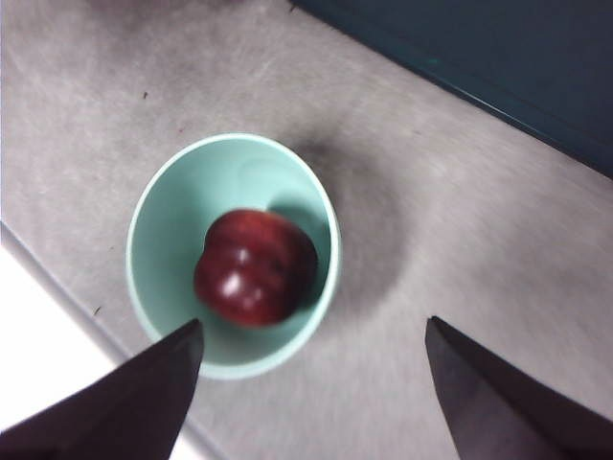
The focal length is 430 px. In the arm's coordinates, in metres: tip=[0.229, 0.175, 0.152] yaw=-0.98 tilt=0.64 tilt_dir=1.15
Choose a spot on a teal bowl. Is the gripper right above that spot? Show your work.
Teal bowl: pixel (224, 172)
Going straight down, the gripper lands at: (398, 317)
Offset right in the picture ~ -0.094 m
Offset up in the picture ~ 0.081 m
Picture right, in the arm's axes = (cos(yaw), sin(yaw)) = (cos(-0.98), sin(-0.98)) = (0.557, -0.830)
Picture up, in the arm's axes = (-sin(yaw), cos(yaw)) = (0.830, 0.557)
Move = offset right * picture right + offset up * picture up = -0.094 * (0.557, -0.830) + 0.081 * (0.830, 0.557) = (0.015, 0.123) m
Goal = tip + move = (0.229, 0.175) + (0.015, 0.123) = (0.244, 0.298) m
Length of the move = sqrt(0.015**2 + 0.123**2) = 0.124 m
Lined up (within 0.02 m)? 0.124 >= 0.02, so no
